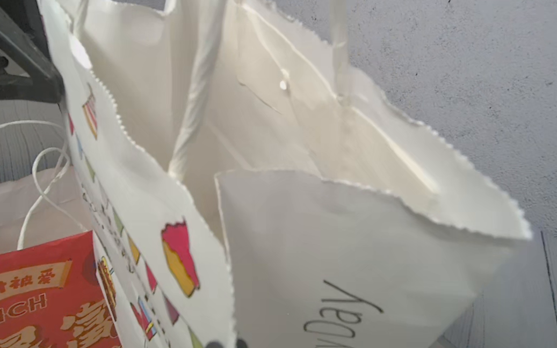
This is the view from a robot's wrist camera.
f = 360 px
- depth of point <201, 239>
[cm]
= 8.9
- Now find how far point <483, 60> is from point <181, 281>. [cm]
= 61.6
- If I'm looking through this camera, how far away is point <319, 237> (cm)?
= 10.0
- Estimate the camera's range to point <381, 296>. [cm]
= 11.2
